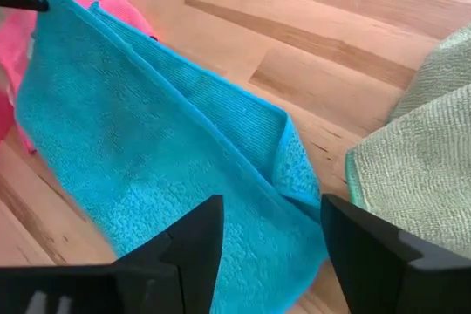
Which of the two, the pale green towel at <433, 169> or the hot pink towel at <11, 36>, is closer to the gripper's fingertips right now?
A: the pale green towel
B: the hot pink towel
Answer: A
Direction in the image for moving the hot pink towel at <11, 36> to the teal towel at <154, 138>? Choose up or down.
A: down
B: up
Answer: A
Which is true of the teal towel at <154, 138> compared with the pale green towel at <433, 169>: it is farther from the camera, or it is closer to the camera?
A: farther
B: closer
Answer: A
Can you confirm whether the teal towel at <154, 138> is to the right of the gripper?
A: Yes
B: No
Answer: B
